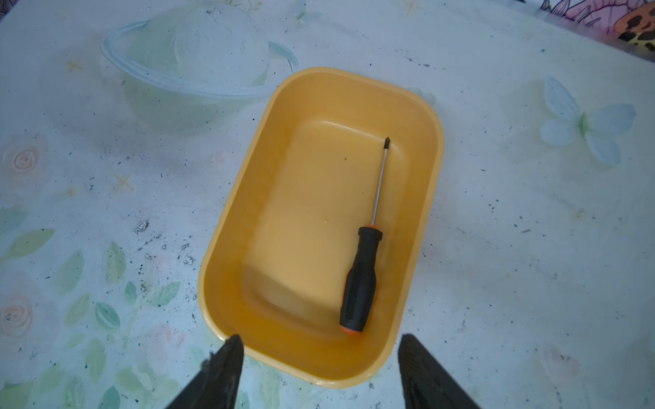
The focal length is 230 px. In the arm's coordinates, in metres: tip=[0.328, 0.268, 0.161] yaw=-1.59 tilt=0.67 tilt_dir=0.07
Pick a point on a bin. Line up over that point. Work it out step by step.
Bin: at (253, 177)
Going straight down, the gripper lands at: (328, 295)
Error right in the image ≈ -0.069 m
Error up in the image ≈ 0.105 m
Image right, in the arm's axes = (cos(yaw), sin(yaw)) = (cos(-1.59), sin(-1.59)) = (-0.019, -1.000)
Image up, in the arm's axes = (-sin(yaw), cos(yaw)) = (1.000, -0.019)
Move = error right × image right + error up × image up = -0.069 × (-0.019, -1.000) + 0.105 × (1.000, -0.019) = (0.106, 0.067) m
Target = tip + move = (0.328, 0.268) + (0.106, 0.067) = (0.434, 0.335) m
Length of the move = √(0.106² + 0.067²) = 0.125 m
Lined up before the move (within 0.02 m)? 0.125 ≥ 0.02, so no
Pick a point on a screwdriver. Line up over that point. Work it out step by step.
Screwdriver: at (368, 240)
Going straight down, the gripper lands at: (328, 295)
Error right in the image ≈ 0.041 m
Error up in the image ≈ 0.051 m
Image right, in the arm's axes = (cos(yaw), sin(yaw)) = (cos(-1.59), sin(-1.59)) = (-0.019, -1.000)
Image up, in the arm's axes = (-sin(yaw), cos(yaw)) = (1.000, -0.019)
Move = error right × image right + error up × image up = 0.041 × (-0.019, -1.000) + 0.051 × (1.000, -0.019) = (0.050, -0.042) m
Target = tip + move = (0.328, 0.268) + (0.050, -0.042) = (0.378, 0.226) m
Length of the move = √(0.050² + (-0.042)²) = 0.065 m
Lined up before the move (within 0.02 m)? 0.065 ≥ 0.02, so no
